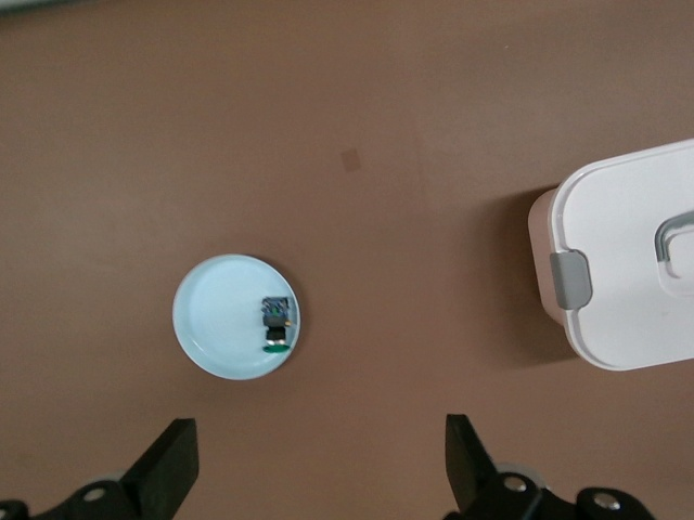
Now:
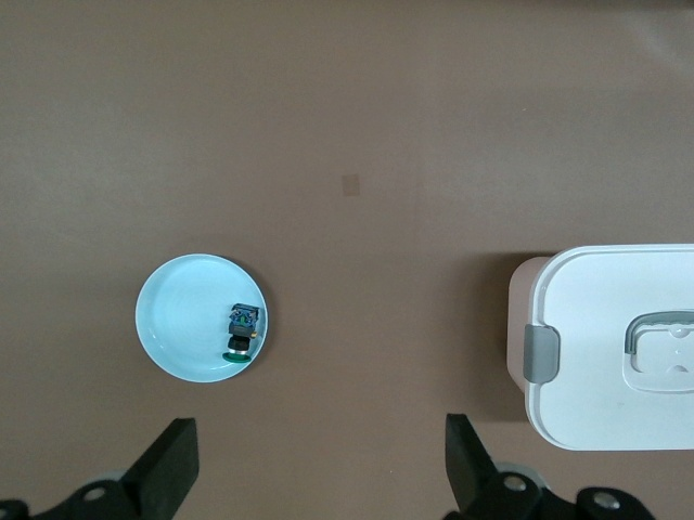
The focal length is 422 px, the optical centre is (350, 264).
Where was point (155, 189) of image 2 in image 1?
[168, 203]
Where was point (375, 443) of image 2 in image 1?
[427, 407]
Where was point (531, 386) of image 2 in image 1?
[568, 313]
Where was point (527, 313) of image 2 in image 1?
[549, 242]
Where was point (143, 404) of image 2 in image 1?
[199, 410]
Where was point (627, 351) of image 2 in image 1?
[660, 259]
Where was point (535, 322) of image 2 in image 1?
[558, 249]
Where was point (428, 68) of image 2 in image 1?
[403, 28]
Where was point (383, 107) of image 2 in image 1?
[366, 77]
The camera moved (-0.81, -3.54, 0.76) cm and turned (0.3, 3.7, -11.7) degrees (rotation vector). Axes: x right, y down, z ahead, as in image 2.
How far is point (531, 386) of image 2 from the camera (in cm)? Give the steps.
Match in image 1: (568, 313)
Lens distortion: small
Without the rotation = (568, 313) rotated by (-0.3, -3.7, 11.7) degrees = (521, 353)
Disparity in y = 353 - 386 = -33 px
Pixels from centre = 353 - 264 = 89 px
Depth = (focal length * move down - pixels from centre * move ahead) / disparity = (422 * (-3.54) - 89 * 0.76) / (-33) = (-1493.88 - 67.64) / (-33) = -1561.52 / (-33) = 47.3 cm
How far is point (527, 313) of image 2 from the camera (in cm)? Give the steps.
Match in image 1: (549, 242)
Lens distortion: small
Without the rotation = (549, 242) rotated by (-0.3, -3.7, 11.7) degrees = (517, 282)
Disparity in y = 282 - 313 = -31 px
Pixels from centre = 282 - 264 = 18 px
Depth = (focal length * move down - pixels from centre * move ahead) / disparity = (422 * (-3.54) - 18 * 0.76) / (-31) = (-1493.88 - 13.68) / (-31) = -1507.56 / (-31) = 48.6 cm
